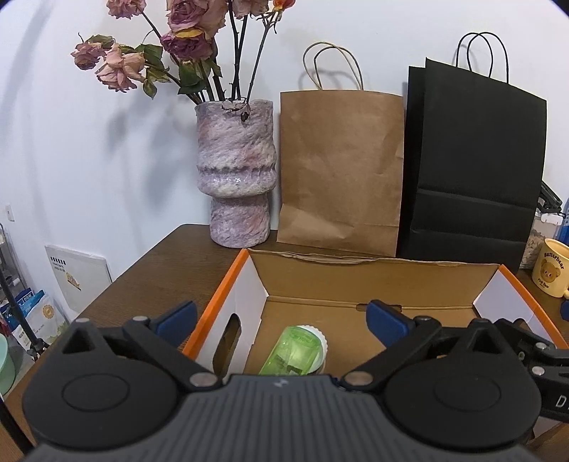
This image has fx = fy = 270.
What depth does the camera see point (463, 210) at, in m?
The camera is 0.339 m from point (463, 210).
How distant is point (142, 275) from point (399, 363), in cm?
Roughly 38.4 cm in a straight line.
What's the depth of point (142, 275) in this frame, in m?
Approximately 0.359 m.
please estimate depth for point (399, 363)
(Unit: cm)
Maybe 6.5 cm.
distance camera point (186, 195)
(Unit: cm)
Depth: 54.7 cm.
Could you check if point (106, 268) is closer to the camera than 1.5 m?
Yes.
